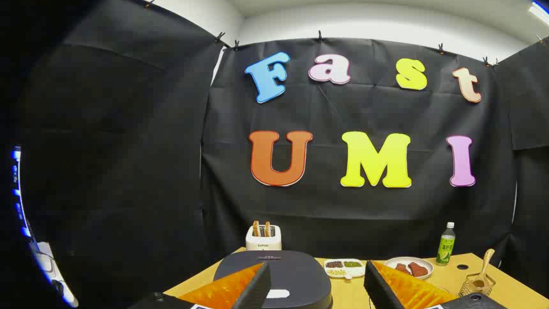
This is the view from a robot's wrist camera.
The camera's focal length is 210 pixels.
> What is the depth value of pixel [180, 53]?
918 millimeters
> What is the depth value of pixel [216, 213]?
988 millimeters
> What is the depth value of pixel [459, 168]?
648 millimeters
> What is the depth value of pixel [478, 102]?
639 millimeters
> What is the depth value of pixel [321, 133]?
934 millimeters
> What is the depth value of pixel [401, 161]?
798 millimeters
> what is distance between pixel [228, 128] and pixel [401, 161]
876 millimeters
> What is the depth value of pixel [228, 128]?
1052 millimeters
